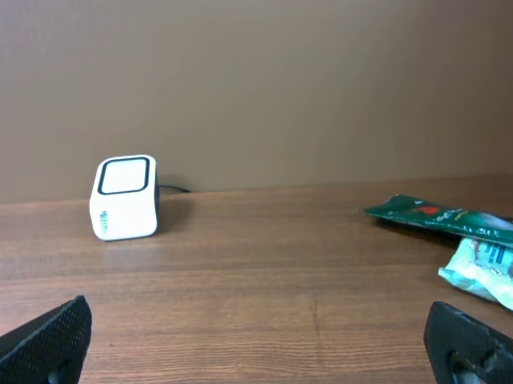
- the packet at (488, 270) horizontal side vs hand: Right
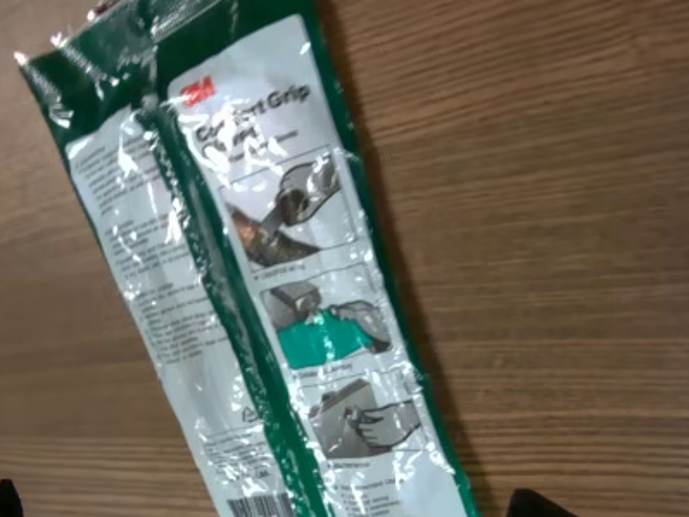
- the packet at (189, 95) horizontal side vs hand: Left
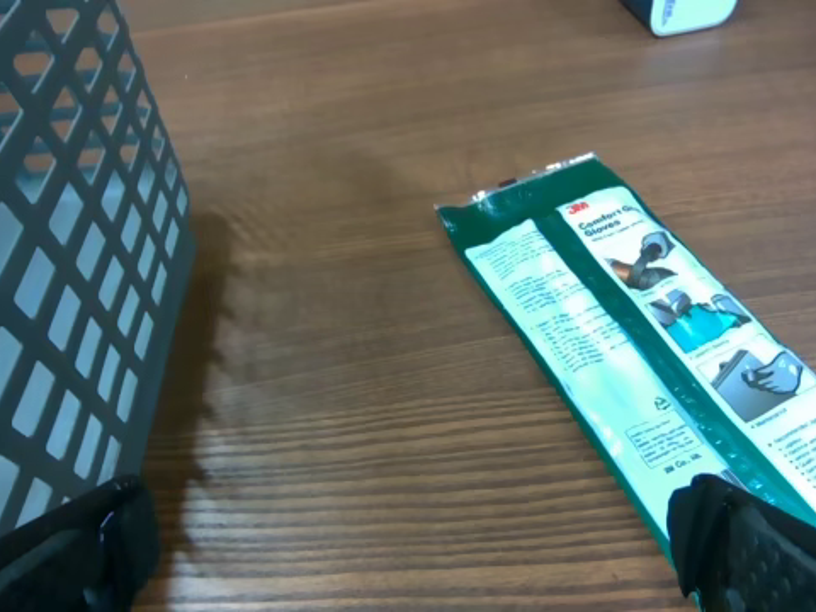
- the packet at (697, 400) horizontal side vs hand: Right
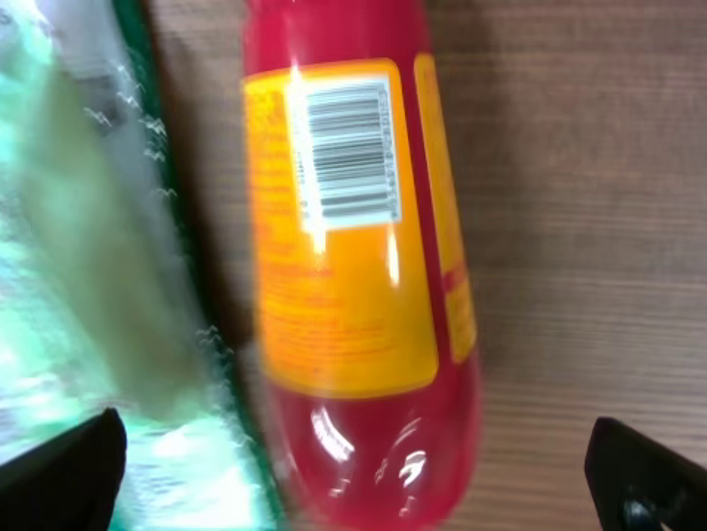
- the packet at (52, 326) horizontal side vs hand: Left
